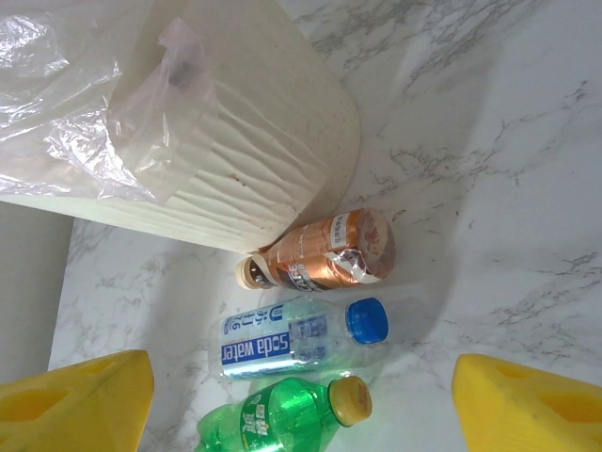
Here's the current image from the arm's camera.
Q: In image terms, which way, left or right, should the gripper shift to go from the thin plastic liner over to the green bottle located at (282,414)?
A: right
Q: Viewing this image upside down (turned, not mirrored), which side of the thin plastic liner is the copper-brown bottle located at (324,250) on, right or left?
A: left
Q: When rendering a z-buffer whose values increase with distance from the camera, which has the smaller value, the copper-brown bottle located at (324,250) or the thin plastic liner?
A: the thin plastic liner
